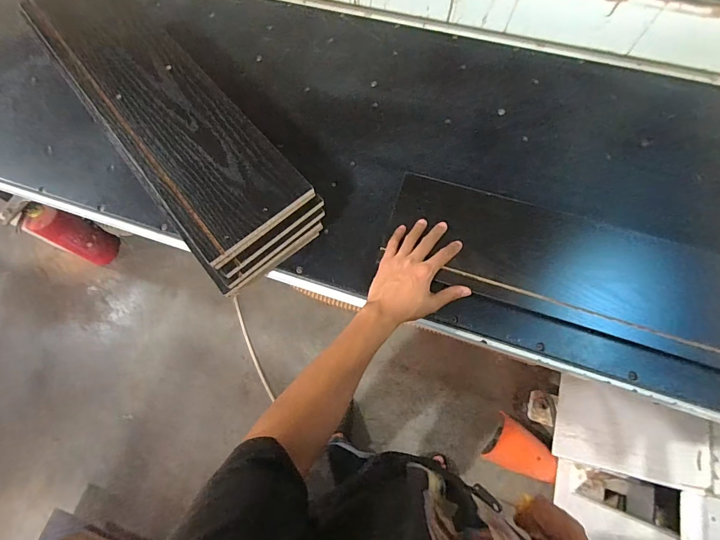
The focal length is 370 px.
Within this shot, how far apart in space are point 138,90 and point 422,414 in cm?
126.9

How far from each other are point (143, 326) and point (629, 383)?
4.962ft

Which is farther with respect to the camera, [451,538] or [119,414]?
[119,414]

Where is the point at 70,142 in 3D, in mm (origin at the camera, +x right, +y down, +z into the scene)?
(-562, -247, 681)

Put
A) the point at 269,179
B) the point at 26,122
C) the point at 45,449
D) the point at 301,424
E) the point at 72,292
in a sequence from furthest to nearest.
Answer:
the point at 72,292
the point at 45,449
the point at 26,122
the point at 269,179
the point at 301,424

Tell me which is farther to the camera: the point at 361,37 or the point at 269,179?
the point at 361,37

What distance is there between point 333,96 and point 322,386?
52.4 centimetres

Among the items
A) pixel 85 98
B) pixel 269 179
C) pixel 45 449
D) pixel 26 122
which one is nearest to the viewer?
pixel 269 179

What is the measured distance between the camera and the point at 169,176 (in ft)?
1.703

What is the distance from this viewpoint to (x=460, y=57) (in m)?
0.729

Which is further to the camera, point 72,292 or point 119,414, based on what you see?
point 72,292

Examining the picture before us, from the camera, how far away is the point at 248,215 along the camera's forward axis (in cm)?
50.0

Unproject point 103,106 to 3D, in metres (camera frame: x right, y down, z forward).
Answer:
(-0.411, -0.260, 0.561)

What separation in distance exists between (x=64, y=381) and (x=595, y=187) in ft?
5.888

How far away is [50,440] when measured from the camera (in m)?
1.320

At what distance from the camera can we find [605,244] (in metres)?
0.598

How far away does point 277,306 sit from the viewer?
1.448 meters

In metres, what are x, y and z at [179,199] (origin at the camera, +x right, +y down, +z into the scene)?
(-0.256, -0.099, 0.509)

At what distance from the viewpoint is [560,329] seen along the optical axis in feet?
1.862

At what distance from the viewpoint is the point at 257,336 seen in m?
1.422

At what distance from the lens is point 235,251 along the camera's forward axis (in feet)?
1.618

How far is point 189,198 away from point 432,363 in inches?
44.02

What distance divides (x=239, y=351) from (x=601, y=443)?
3.811 ft
